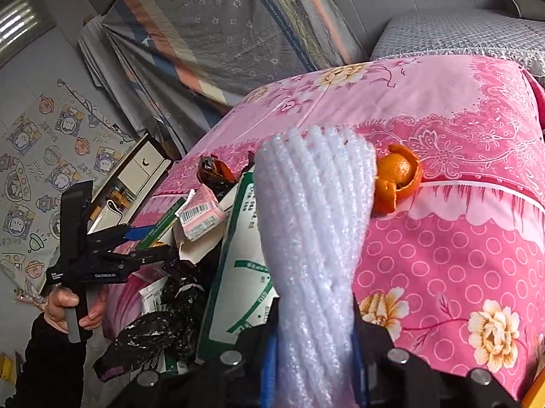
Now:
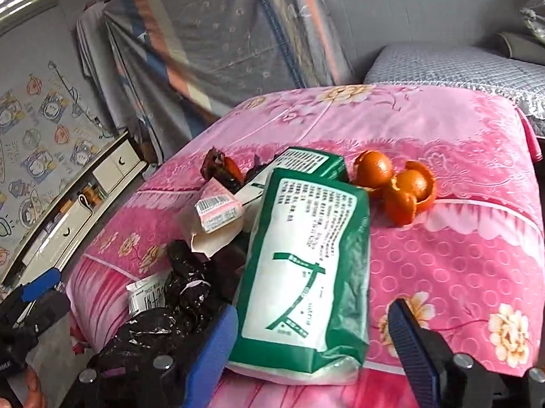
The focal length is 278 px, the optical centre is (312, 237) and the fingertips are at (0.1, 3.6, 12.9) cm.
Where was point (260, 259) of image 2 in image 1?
[224, 267]
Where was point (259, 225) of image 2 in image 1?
[228, 233]
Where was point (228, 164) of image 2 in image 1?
[221, 167]
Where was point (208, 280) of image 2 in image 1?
[200, 283]
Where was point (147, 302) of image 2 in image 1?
[156, 305]
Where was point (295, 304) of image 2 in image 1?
[253, 308]
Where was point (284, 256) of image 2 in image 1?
[243, 264]
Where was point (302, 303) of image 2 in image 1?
[259, 308]
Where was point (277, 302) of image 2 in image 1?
[237, 307]
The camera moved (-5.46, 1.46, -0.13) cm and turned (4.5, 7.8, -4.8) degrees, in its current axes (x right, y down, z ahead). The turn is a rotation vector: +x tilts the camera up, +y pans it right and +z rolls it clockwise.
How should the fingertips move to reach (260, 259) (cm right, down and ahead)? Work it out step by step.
Match in image 1: (224, 267)
Lens distortion: small
Without the rotation = (224, 267) rotated by (-4.5, -7.8, 4.8) degrees = (176, 282)
Shift in x = 176 − 260 = -84 px
Pixels from centre = 176 − 312 = -136 px
Depth = (focal length × move right − pixels from centre × move ahead) ÷ shift = (278 × (-5.46) − (-136) × (-0.13)) ÷ (-84) = (-1517.88 − 17.68) ÷ (-84) = -1535.56 ÷ (-84) = 18.3 cm
Right of the camera = (x − centre x) × depth ÷ focal length = (260 − 312) × 18.3 ÷ 278 = -3.4 cm
Down from the camera = (y − centre y) × depth ÷ focal length = (259 − 237) × 18.3 ÷ 278 = 1.4 cm
From the fingertips = (right, down, depth) − fingertips = (-3.4, 1.4, 18.3) − (0.1, 3.6, 12.9) = (-3.5, -2.2, 5.4) cm
Would the fingertips close on that exact spot? no
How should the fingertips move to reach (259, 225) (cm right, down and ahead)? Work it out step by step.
Match in image 1: (228, 233)
Lens distortion: small
Without the rotation = (228, 233) rotated by (-4.5, -7.8, 4.8) degrees = (184, 246)
Shift in x = 184 − 259 = -75 px
Pixels from centre = 184 − 312 = -128 px
Depth = (focal length × move right − pixels from centre × move ahead) ÷ shift = (278 × (-5.46) − (-128) × (-0.13)) ÷ (-75) = (-1517.88 − 16.64) ÷ (-75) = -1534.52 ÷ (-75) = 20.5 cm
Right of the camera = (x − centre x) × depth ÷ focal length = (259 − 312) × 20.5 ÷ 278 = -3.9 cm
Down from the camera = (y − centre y) × depth ÷ focal length = (225 − 237) × 20.5 ÷ 278 = -0.9 cm
From the fingertips = (right, down, depth) − fingertips = (-3.9, -0.9, 20.5) − (0.1, 3.6, 12.9) = (-4.0, -4.5, 7.6) cm
Would the fingertips close on that exact spot? no
